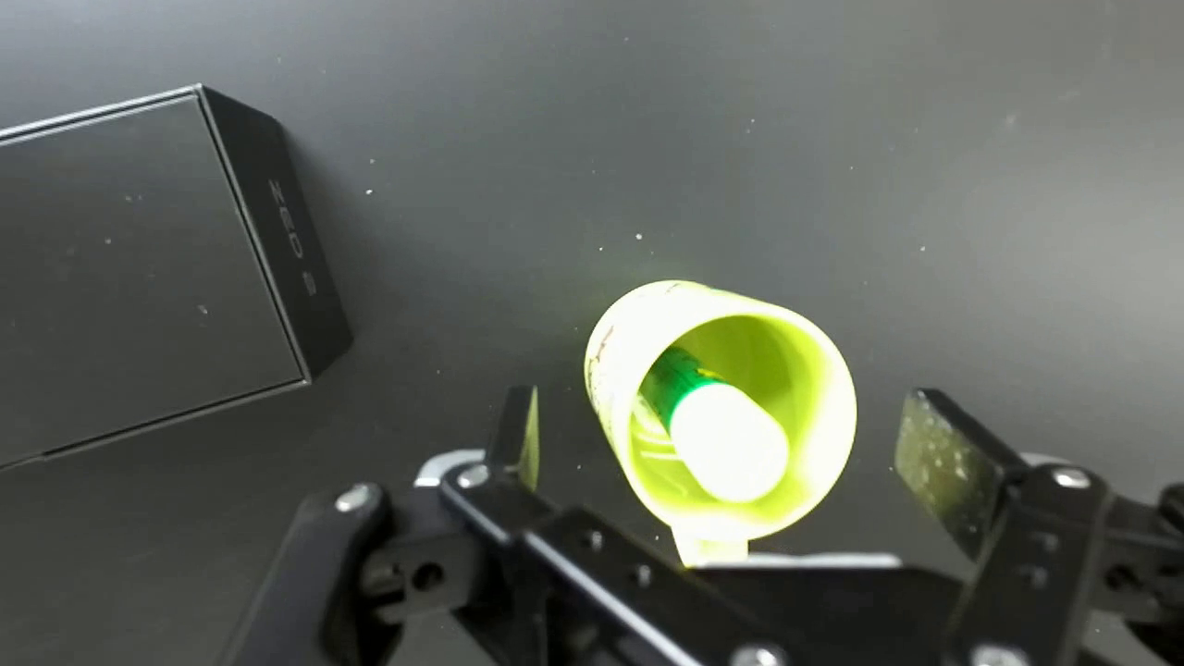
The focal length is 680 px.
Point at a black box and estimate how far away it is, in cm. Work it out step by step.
Location: (170, 306)
Edge pixels: (101, 108), (179, 418)
Apparent size = sqrt((179 - 101)^2 + (418 - 108)^2) = 320 px
Real size: about 9.9 cm
Distance from the camera = focal length * real size / apparent size = 680 * 9.9 / 320 = 21.0 cm
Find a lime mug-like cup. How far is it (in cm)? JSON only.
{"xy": [754, 340], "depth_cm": 29.3}
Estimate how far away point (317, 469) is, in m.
0.314
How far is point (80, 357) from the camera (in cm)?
21.8
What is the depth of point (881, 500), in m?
0.362
